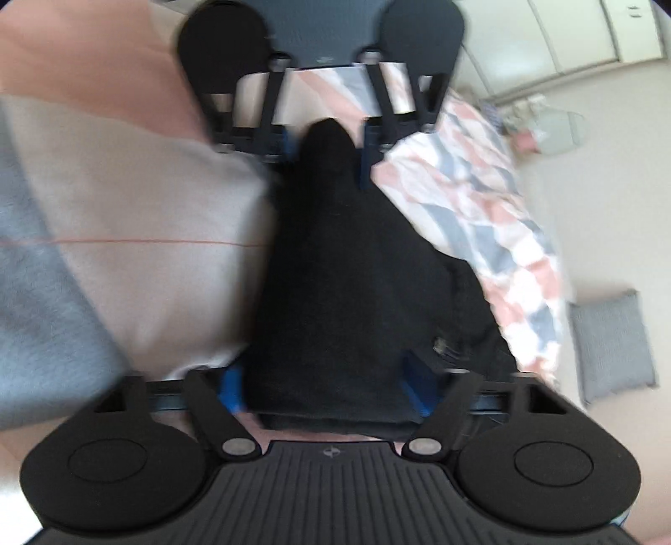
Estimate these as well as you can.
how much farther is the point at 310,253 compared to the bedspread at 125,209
roughly 5.2 cm
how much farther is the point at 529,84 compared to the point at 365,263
roughly 139.7 cm
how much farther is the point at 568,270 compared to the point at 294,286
roughly 94.5 cm
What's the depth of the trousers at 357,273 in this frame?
roughly 17.8 cm
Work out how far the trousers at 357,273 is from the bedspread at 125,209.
roughly 12.6 cm
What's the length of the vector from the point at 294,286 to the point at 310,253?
roughly 2.0 cm
